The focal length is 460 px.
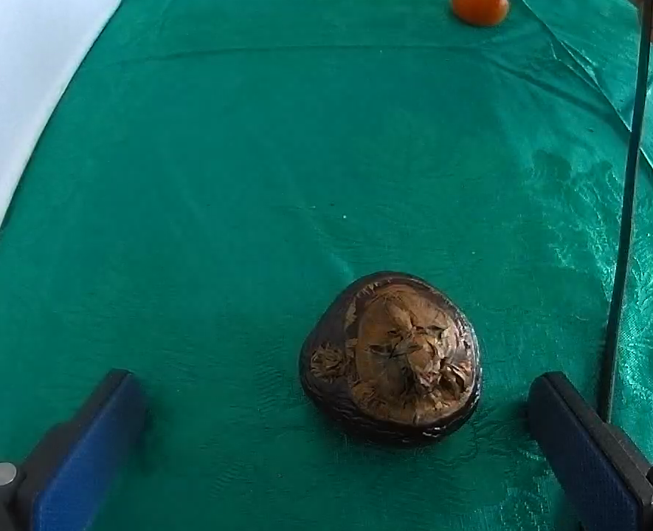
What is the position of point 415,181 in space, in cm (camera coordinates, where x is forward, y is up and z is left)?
(15.6, 2.9, -3.1)

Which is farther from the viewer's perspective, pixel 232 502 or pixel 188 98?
pixel 188 98

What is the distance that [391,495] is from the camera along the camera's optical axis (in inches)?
3.92

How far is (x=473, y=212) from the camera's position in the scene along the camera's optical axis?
0.485 ft

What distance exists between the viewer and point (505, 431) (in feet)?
0.351

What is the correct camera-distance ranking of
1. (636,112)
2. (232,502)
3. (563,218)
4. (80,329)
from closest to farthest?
(232,502)
(80,329)
(563,218)
(636,112)

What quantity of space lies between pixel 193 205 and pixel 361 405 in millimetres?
94

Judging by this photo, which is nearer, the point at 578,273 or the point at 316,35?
the point at 578,273

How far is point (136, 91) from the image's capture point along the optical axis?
0.192m

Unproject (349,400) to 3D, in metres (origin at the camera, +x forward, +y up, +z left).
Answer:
(0.093, -0.029, -0.005)

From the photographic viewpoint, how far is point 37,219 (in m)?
0.150

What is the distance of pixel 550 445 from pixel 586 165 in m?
0.120

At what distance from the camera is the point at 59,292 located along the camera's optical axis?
5.20 inches

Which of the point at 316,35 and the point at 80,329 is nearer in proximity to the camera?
the point at 80,329

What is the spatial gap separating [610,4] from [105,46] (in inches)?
14.63

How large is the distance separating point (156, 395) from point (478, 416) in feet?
0.280

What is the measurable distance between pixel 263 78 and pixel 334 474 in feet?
0.544

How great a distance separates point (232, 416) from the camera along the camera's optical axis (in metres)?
0.111

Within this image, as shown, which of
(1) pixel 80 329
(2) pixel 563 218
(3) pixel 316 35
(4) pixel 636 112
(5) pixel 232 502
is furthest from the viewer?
(3) pixel 316 35

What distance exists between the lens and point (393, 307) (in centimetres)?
10.0

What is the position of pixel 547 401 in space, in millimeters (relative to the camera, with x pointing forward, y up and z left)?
(98, -33, -53)

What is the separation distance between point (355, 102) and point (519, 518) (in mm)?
162

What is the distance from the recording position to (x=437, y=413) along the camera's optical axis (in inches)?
3.55
